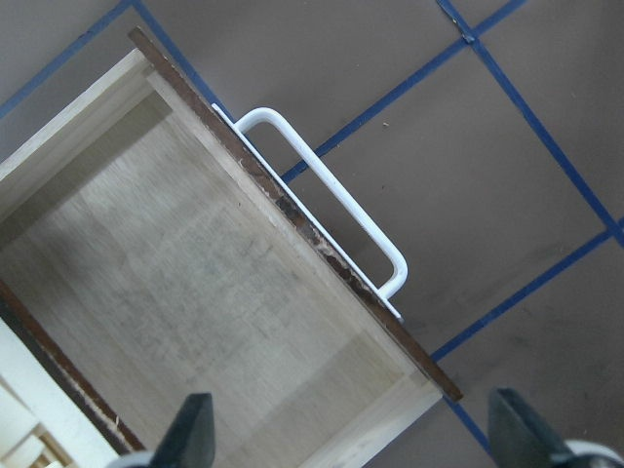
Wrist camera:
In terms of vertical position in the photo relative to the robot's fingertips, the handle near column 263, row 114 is further up.
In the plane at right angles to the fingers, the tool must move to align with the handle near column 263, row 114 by 0.05 metres left and 0.12 metres up.
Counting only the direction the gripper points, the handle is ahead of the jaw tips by 0.17 metres.
